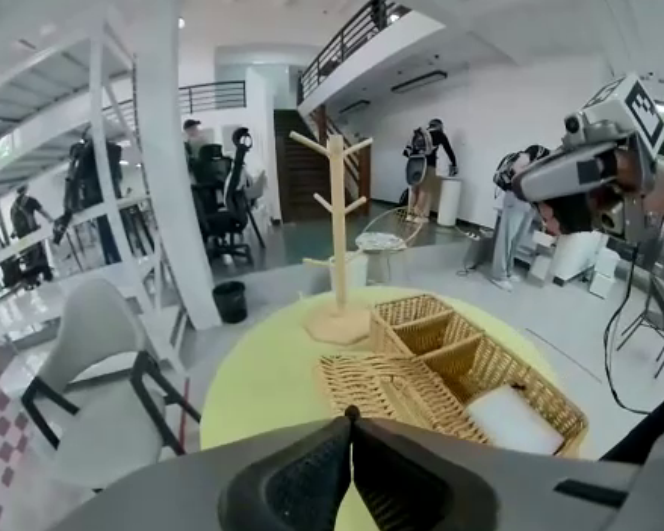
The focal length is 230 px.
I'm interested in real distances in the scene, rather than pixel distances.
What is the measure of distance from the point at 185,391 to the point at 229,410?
3.956 feet

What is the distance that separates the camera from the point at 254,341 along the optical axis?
0.415 meters

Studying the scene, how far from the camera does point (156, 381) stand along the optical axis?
53.8 cm

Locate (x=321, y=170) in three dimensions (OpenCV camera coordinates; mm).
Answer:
(-221, -1904, 4504)

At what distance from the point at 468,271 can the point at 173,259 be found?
9.381ft

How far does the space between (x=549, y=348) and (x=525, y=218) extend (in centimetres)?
128.2

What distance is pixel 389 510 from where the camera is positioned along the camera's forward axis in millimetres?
59

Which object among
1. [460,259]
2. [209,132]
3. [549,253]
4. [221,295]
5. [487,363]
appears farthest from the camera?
[209,132]

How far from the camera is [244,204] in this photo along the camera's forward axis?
1.964 m

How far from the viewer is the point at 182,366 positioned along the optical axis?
1.195 meters

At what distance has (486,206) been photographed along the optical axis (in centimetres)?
298.1

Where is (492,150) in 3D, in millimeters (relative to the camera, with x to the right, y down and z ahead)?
(2211, -1726, 2724)

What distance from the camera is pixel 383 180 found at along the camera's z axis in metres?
5.128

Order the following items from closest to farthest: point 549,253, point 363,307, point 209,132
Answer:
point 363,307 → point 549,253 → point 209,132

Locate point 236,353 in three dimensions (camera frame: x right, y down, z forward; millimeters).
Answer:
(-177, 156, 383)

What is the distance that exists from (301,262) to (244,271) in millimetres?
492

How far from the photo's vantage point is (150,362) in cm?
52.8

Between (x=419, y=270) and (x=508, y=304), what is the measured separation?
3.263 feet

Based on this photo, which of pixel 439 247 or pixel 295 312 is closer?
pixel 295 312

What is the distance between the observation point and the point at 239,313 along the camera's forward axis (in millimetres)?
1696

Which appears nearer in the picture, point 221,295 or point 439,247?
point 221,295

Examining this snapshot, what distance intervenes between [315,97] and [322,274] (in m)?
4.804

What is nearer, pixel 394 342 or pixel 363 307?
pixel 394 342
